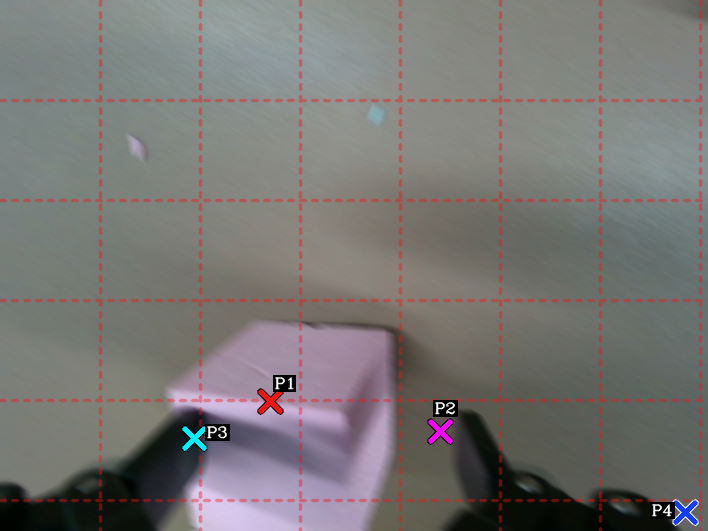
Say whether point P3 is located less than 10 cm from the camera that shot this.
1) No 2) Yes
1
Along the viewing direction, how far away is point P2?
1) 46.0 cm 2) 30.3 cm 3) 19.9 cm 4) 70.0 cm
3
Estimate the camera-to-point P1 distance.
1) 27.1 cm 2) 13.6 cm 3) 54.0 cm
2
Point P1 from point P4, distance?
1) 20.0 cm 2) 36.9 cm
1
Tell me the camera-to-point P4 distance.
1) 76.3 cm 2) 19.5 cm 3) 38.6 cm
2
